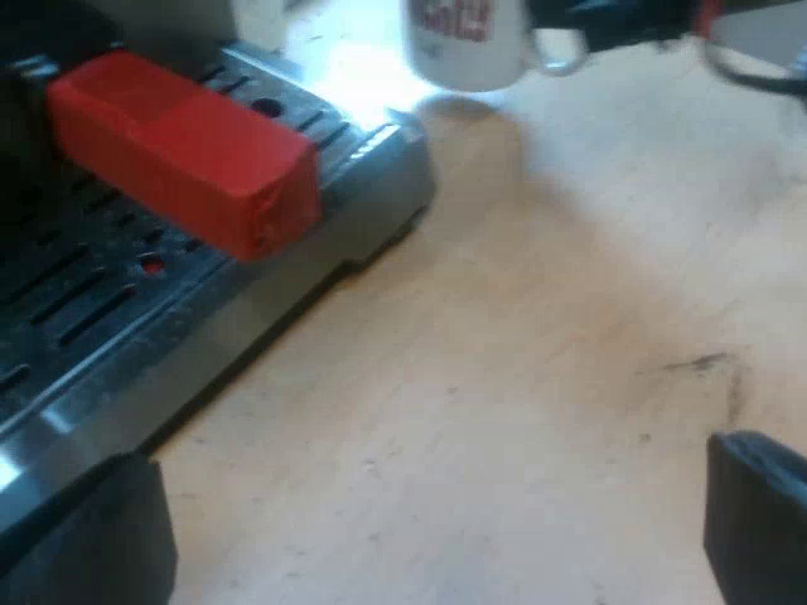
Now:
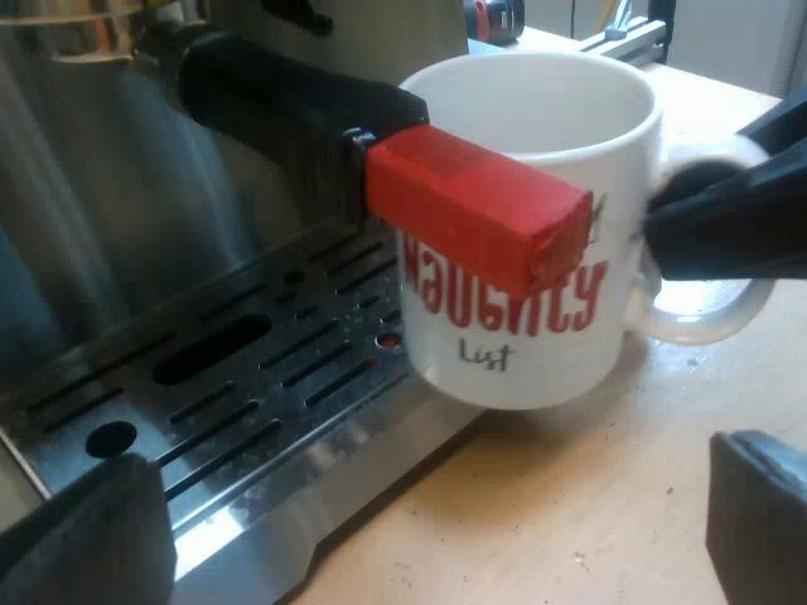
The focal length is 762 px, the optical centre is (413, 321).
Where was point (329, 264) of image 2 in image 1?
[74, 176]
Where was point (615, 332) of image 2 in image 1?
moved
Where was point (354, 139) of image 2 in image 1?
[31, 73]
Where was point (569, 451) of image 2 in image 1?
[356, 360]
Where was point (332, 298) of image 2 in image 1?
[80, 217]
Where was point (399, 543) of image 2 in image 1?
[183, 477]
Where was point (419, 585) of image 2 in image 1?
[207, 517]
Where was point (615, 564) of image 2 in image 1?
[402, 467]
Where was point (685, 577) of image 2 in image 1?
[466, 471]
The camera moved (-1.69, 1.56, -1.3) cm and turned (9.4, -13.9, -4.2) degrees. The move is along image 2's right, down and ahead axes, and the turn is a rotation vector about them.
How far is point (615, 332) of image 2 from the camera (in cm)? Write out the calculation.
Match in image 1: it moved, so can't triangulate
Estimated depth ≈ 26.8 cm
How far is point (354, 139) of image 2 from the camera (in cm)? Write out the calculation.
Match in image 1: (31, 73)
Lens distortion: small
Corrected for the turn = (31, 73) rotated by (-9.4, 13.9, 4.2) degrees = (263, 202)
Disparity in x = 263 − 354 = -91 px
Pixels from centre = 263 − 413 = -150 px
Depth = (focal length × move right − pixels from centre × move ahead) ÷ disparity = (762 × (-1.69) − (-150) × (-1.3)) ÷ (-91) = (-1287.78 − 195) ÷ (-91) = -1482.78 ÷ (-91) = 16.3 cm
